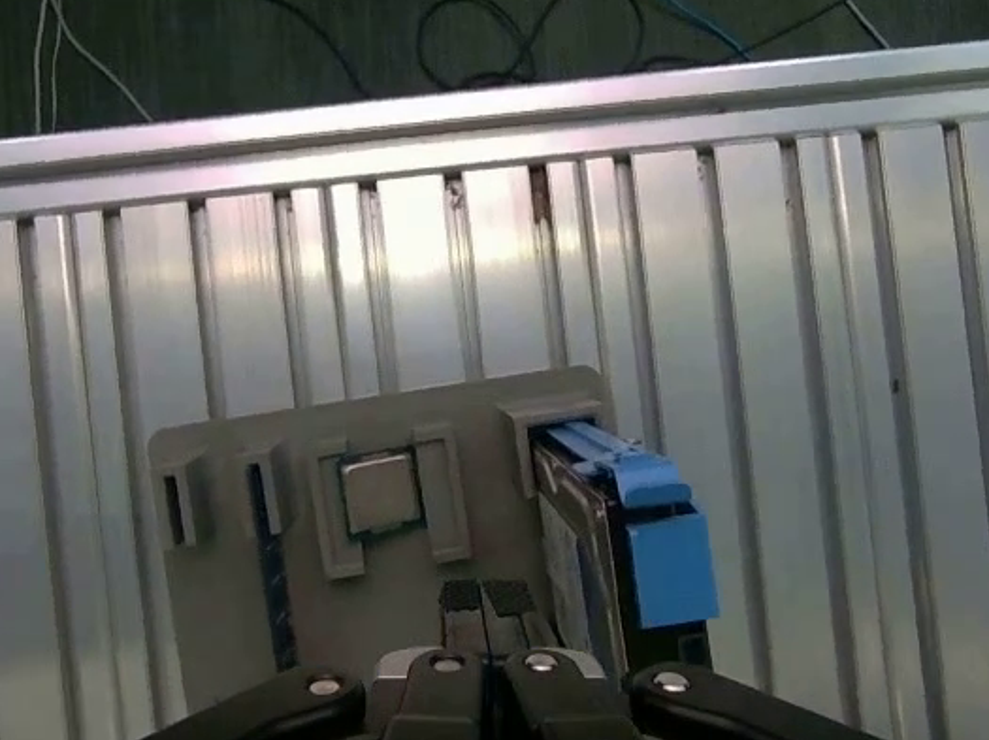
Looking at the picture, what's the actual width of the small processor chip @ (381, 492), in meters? 0.031 meters.
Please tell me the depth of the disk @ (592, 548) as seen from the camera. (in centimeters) 20.8 centimeters.
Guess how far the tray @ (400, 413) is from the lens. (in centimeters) 33.7 centimeters.
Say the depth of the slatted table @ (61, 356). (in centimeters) 34.4 centimeters.
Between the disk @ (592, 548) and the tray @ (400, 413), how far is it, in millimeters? 144 millimeters.
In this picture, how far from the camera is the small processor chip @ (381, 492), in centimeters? 32.7 centimeters.
